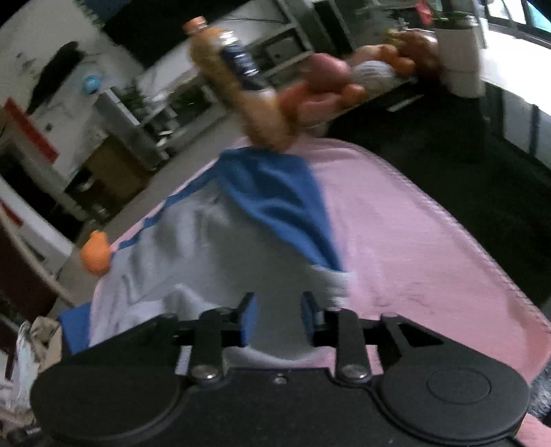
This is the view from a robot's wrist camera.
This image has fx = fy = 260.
[request] Next: the surface at [229, 248] or the surface at [305, 232], which is closer to the camera?
[reply] surface at [305, 232]
[request] Work out how far the surface at [445, 140] is from the camera's viewpoint. Measure in millimetres. Just the number.
[reply] 234
[request] The surface at [221, 242] — depth? Measure in millimetres. Just the number.
[reply] 298
[request] Which is the far one, the surface at [210, 257] or the surface at [130, 101]?
[reply] surface at [130, 101]
[request] Q: distance between the surface at [229, 248] and the surface at [221, 242]? Measure in millimetres. Just the number.
[reply] 18
[request] How far apart are the surface at [318, 197] and the surface at [445, 140] in real space, point to point? Measure in millimetres. Just the number.
[reply] 167
